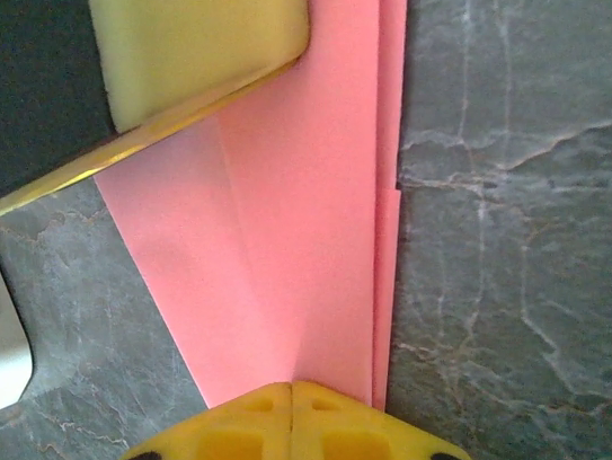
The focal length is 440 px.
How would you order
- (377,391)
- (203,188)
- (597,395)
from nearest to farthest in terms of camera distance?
(597,395) → (377,391) → (203,188)

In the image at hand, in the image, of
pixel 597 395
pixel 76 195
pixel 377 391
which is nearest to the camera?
pixel 597 395

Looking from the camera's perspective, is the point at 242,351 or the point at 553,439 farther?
the point at 242,351

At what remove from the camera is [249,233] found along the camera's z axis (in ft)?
0.31

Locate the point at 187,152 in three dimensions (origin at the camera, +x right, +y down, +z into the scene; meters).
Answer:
(-0.028, -0.018, 0.103)

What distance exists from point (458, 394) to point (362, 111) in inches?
1.96

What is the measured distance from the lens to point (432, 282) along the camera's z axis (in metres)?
0.07

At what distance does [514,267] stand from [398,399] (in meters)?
0.03

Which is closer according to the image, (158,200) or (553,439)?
(553,439)

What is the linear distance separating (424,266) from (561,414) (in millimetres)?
29

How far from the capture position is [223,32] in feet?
0.21

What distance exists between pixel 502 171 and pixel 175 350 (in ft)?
0.31

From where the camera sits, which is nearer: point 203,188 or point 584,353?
point 584,353

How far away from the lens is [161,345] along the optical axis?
0.406 ft

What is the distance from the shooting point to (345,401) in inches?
3.14

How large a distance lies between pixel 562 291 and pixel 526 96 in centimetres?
2.8

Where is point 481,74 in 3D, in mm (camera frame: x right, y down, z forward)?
(26, -23, 66)

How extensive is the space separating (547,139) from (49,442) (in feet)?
0.72

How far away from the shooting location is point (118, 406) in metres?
0.14

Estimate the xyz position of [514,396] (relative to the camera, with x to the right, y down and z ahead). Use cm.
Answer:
(3.2, 2.6, 6.8)

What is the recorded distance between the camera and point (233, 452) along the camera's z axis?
71 millimetres

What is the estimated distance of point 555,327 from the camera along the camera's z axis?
0.207 ft

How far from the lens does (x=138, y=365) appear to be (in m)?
0.13
